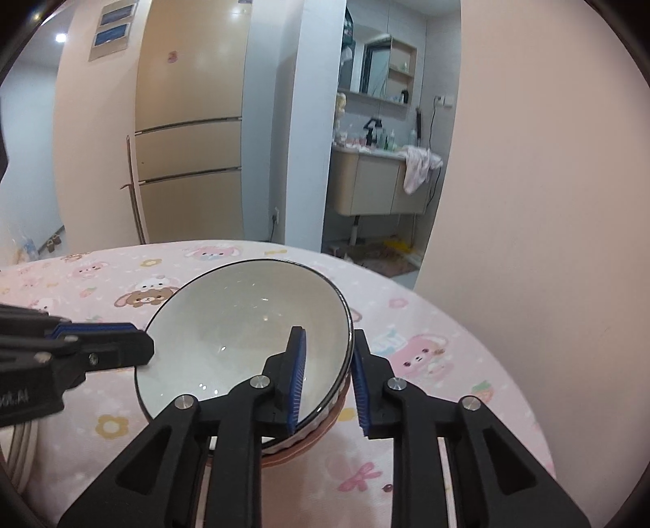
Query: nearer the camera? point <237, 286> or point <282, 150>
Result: Point <237, 286>
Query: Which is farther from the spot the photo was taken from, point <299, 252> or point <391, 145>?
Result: Point <391, 145>
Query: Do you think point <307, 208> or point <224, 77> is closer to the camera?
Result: Point <224, 77>
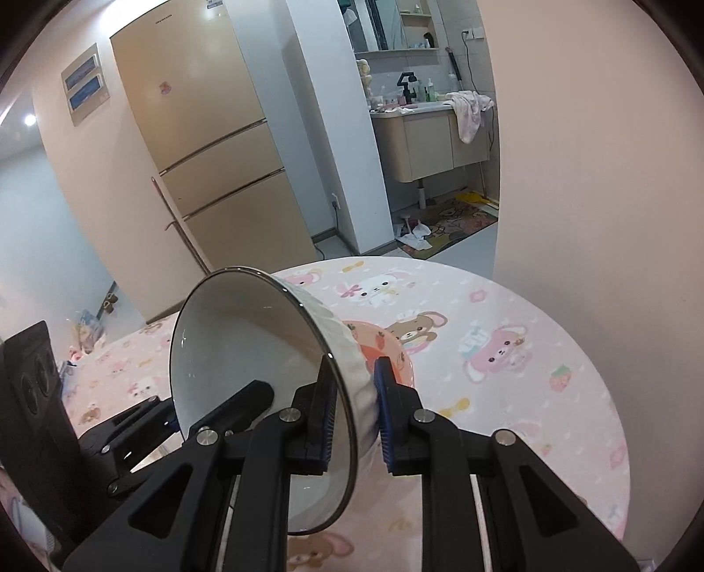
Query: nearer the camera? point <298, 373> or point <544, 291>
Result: Point <298, 373>
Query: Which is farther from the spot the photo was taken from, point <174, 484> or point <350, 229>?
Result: Point <350, 229>
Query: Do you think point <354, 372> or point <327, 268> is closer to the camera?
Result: Point <354, 372>
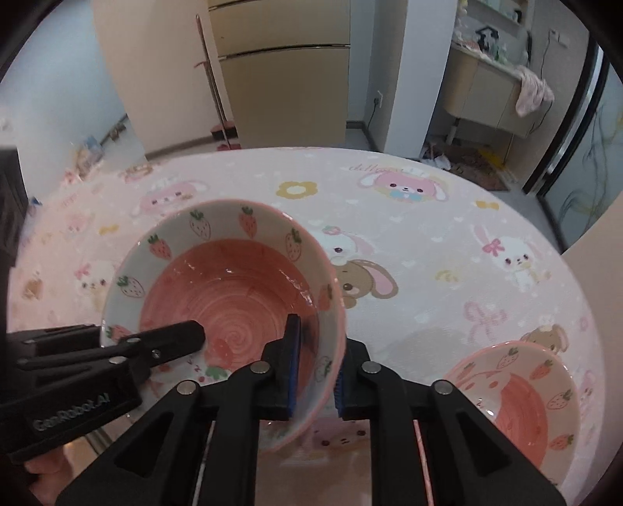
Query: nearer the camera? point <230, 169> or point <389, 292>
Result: Point <389, 292>
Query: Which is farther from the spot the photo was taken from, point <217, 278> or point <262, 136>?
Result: Point <262, 136>
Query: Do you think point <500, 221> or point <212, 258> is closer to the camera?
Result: Point <212, 258>
